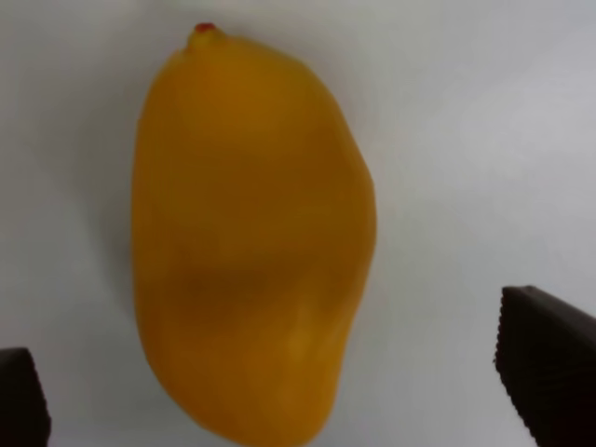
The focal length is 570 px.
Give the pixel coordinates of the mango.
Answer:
(248, 242)

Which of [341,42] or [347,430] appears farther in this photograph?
[347,430]

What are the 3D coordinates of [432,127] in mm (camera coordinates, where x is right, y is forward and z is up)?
(42, 182, 31)

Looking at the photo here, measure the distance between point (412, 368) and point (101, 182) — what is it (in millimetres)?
128

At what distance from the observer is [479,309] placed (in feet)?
0.657

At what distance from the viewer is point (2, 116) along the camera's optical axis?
0.188 m

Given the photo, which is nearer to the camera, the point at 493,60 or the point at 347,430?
the point at 493,60

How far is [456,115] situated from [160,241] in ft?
0.326

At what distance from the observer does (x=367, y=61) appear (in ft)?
0.580

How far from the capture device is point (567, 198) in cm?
18.6

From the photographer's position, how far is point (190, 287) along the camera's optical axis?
150 millimetres

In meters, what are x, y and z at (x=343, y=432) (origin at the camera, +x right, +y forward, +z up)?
(0.017, 0.219, -0.080)

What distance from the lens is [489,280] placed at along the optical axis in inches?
7.75

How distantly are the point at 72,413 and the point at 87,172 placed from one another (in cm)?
9.7

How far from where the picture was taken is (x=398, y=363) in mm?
209

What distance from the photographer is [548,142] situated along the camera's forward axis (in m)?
0.181
